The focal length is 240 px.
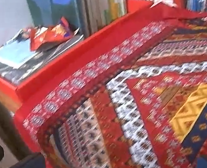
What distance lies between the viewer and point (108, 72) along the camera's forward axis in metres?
0.51

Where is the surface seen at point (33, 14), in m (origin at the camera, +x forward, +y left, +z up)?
(0.699, 0.224, 0.221)

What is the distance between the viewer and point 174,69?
0.47m

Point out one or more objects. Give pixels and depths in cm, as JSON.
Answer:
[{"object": "patterned cloth", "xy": [190, 101], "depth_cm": 39.0}]

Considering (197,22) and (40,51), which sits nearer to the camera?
(40,51)

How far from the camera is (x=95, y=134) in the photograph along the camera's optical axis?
1.254 ft

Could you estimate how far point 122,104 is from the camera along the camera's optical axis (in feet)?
1.39

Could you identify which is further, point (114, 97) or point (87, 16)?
point (87, 16)

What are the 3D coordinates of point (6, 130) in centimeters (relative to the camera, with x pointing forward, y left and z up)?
(82.3, 36.9, -17.0)

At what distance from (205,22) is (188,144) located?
43.5cm

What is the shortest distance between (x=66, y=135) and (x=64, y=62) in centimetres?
19.9

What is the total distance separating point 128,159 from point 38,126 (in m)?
0.18

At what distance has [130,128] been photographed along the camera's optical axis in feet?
1.23

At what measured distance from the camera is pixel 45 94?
464 mm

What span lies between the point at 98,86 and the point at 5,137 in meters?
0.51

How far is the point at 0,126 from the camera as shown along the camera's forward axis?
2.603 feet

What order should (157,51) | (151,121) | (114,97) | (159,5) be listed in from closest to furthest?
(151,121) < (114,97) < (157,51) < (159,5)

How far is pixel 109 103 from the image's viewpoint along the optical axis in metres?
0.43
